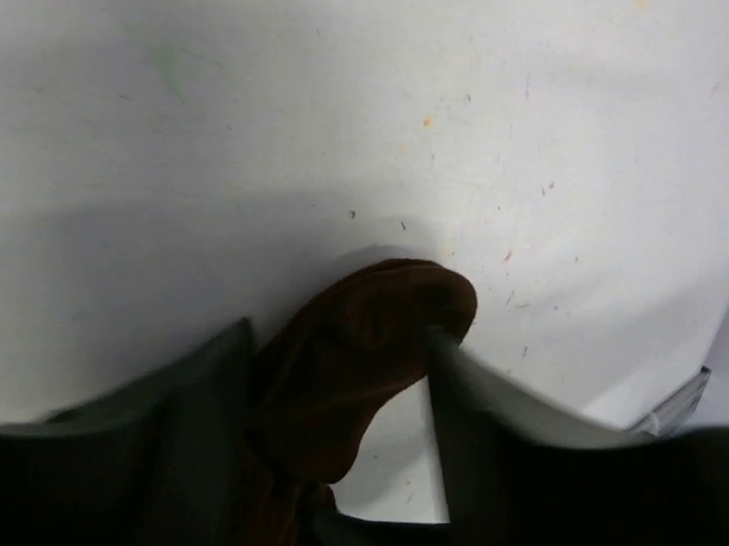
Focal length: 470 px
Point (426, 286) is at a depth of 179 millimetres.
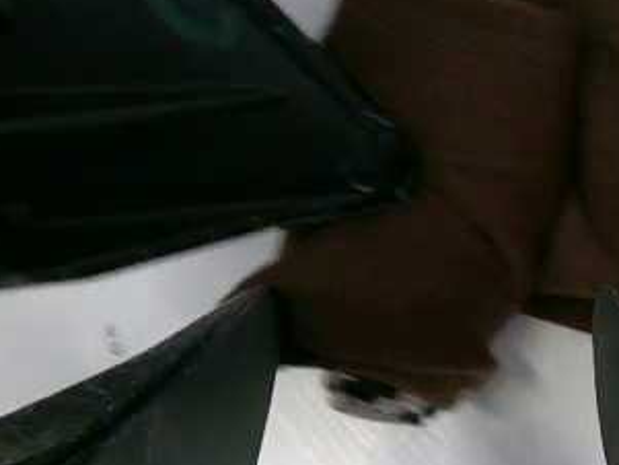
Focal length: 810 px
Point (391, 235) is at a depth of 156 millimetres.
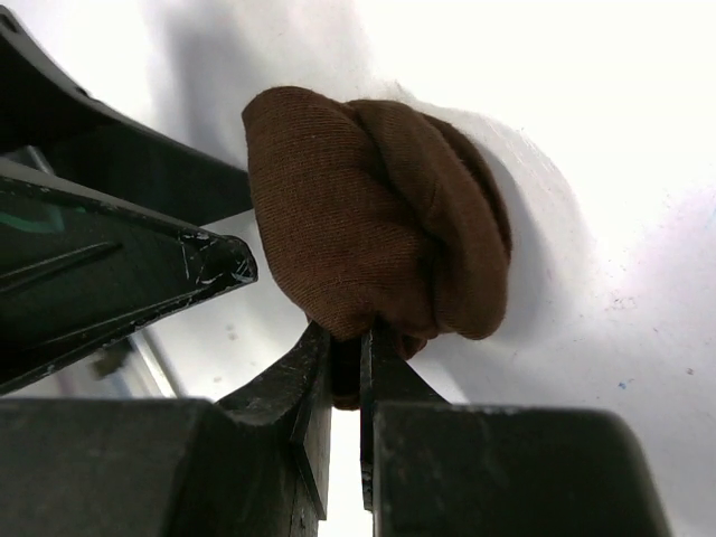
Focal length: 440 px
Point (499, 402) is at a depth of 149 millimetres.
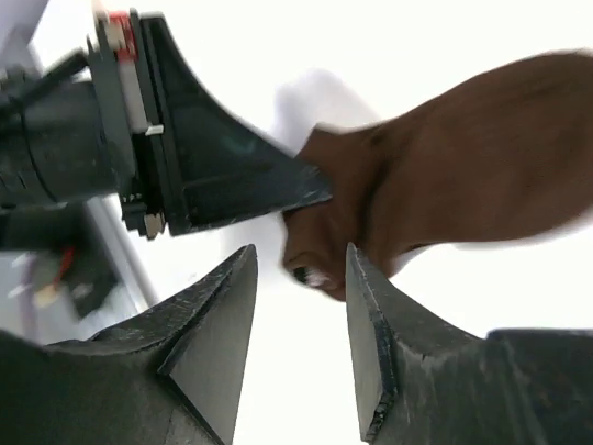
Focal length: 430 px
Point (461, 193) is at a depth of 199 millimetres.
